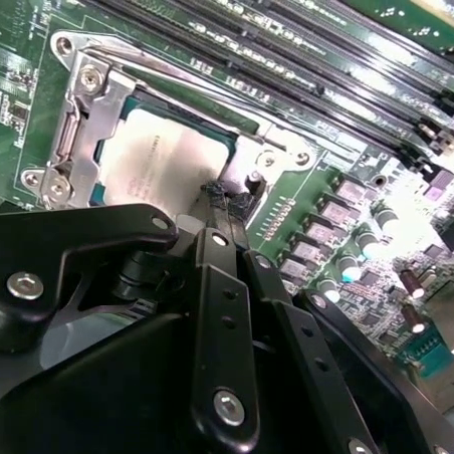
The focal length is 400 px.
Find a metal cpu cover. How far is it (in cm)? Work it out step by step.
Pixel: (131, 145)
Edge pixels: (59, 117), (305, 169)
Size in the image = √((305 - 59)² + (169 - 117)²) = 251 px
Real size ≈ 9.3 cm
Distance = focal length · real size / size in the image = 400 · 9.3 / 251 = 14.8 cm
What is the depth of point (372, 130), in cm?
14.1
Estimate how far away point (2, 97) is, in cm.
14.8
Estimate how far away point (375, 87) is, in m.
0.133
